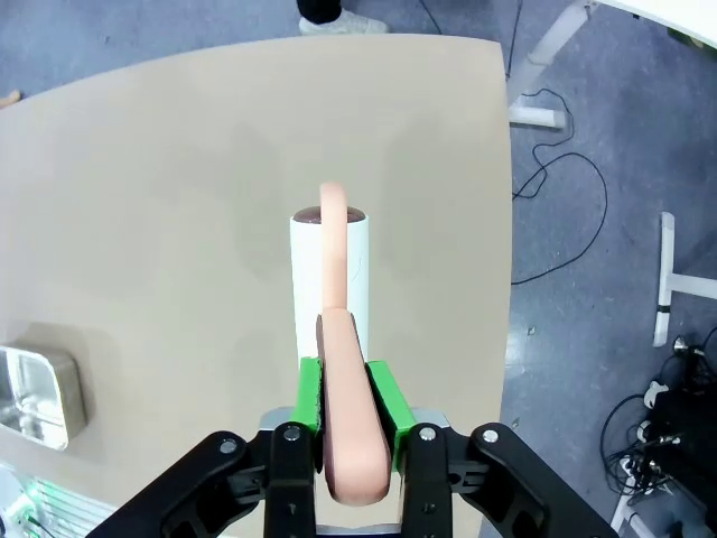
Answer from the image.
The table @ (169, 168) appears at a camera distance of 0.404 m.
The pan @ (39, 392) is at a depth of 0.441 m.
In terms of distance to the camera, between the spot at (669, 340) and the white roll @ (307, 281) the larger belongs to the spot at (669, 340).
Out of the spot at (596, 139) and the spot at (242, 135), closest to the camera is the spot at (242, 135).
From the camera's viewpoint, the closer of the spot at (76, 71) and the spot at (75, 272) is the spot at (75, 272).
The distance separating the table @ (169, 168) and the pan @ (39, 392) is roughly 0.386 m.
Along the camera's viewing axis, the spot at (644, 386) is 1.161 m out.
